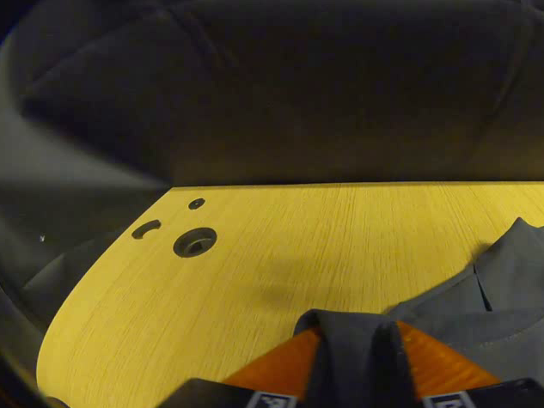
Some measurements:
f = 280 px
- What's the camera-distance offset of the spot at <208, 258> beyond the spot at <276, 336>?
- Approx. 94 millimetres.
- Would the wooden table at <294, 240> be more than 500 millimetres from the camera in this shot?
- No.
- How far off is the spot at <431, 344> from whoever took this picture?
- Approx. 91 millimetres.
